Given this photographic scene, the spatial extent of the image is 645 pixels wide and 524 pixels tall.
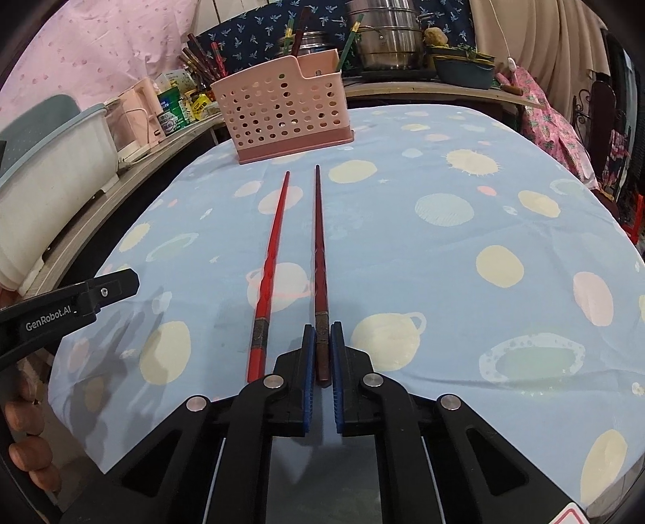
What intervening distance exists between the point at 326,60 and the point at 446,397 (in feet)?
1.338

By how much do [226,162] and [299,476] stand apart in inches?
17.54

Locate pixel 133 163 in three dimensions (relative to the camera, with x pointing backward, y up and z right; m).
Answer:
(-0.440, 0.243, -0.456)

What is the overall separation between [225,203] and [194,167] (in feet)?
0.872

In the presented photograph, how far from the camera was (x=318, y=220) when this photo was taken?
19.9 cm

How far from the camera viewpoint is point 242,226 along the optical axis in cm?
22.6

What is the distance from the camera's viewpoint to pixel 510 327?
0.336ft

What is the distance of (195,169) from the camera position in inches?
16.93

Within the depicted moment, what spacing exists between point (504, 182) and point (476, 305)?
0.523ft

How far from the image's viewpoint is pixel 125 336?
159 mm

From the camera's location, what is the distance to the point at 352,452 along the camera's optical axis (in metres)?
0.083

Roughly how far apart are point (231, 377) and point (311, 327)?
56 millimetres

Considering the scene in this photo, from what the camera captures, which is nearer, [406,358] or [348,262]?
[406,358]

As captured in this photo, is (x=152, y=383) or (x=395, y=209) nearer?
(x=152, y=383)

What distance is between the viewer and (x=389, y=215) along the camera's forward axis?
0.189m

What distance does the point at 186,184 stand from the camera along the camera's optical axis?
379 mm

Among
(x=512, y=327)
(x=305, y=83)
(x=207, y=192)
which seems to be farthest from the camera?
(x=207, y=192)

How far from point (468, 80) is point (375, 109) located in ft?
1.496

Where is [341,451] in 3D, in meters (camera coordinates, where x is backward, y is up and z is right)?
(-0.084, -0.081, 0.008)

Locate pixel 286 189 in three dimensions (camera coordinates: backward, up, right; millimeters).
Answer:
(-253, 76, -37)

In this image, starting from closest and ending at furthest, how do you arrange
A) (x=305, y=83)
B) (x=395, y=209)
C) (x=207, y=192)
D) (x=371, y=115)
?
(x=395, y=209) < (x=305, y=83) < (x=207, y=192) < (x=371, y=115)

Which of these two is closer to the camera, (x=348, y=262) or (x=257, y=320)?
(x=257, y=320)

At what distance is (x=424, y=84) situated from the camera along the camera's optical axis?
60.8 centimetres
